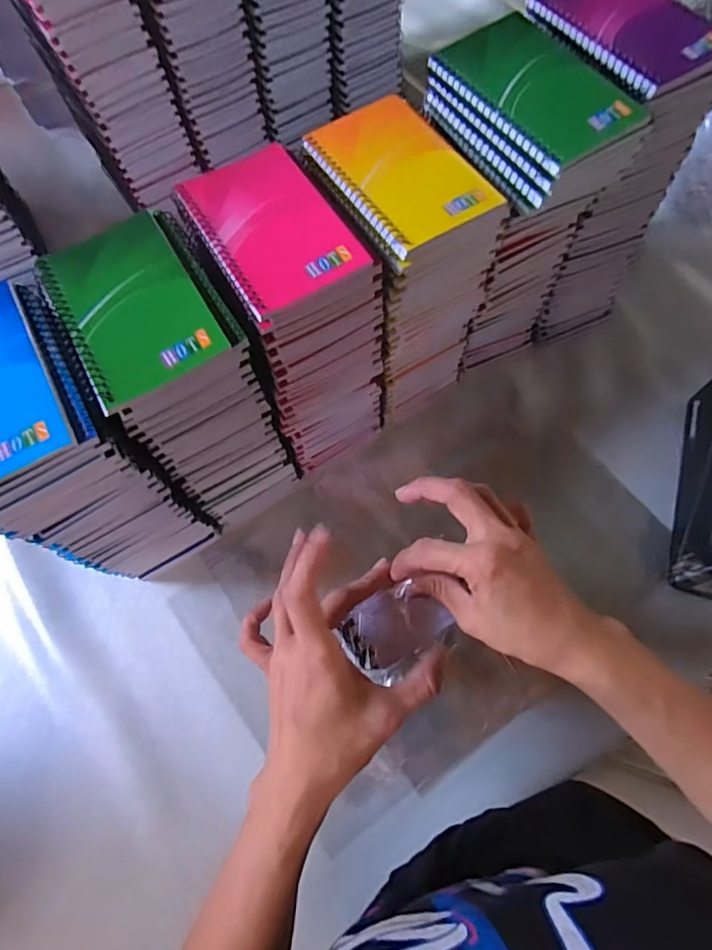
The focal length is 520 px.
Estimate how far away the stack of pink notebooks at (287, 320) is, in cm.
43.8
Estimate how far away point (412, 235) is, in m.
0.409
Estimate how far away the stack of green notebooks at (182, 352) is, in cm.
42.7
